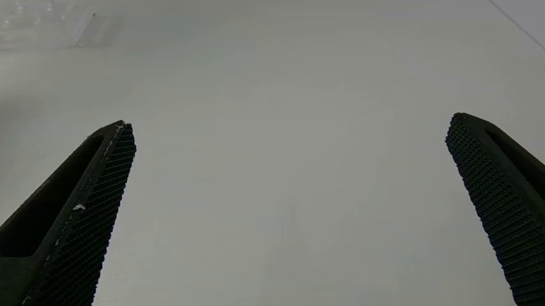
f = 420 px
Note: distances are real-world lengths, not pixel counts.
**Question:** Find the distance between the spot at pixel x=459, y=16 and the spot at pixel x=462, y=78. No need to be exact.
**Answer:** 13 cm

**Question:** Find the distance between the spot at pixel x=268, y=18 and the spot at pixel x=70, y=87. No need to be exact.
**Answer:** 24 cm

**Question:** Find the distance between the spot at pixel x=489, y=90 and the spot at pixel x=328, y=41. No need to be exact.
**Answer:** 17 cm

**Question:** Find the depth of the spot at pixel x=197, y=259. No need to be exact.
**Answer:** 27 cm

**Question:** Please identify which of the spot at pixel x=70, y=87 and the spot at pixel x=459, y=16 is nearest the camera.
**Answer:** the spot at pixel x=70, y=87

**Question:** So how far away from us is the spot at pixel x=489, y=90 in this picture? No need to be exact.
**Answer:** 38 cm

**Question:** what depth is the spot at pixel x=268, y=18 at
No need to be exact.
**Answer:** 51 cm

